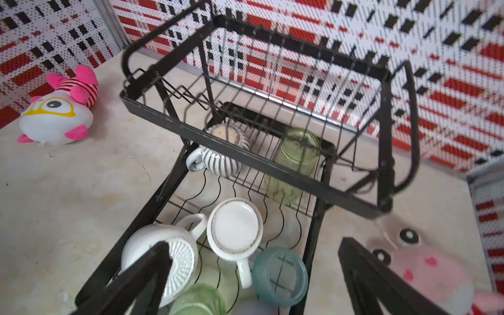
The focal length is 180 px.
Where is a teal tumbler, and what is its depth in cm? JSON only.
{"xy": [279, 270], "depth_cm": 22.3}
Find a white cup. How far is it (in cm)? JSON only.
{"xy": [235, 220], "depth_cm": 26.4}
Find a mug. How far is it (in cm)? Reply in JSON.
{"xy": [224, 166], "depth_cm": 34.0}
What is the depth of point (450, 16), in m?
0.310
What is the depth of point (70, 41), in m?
0.543
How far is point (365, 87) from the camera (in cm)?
46.3
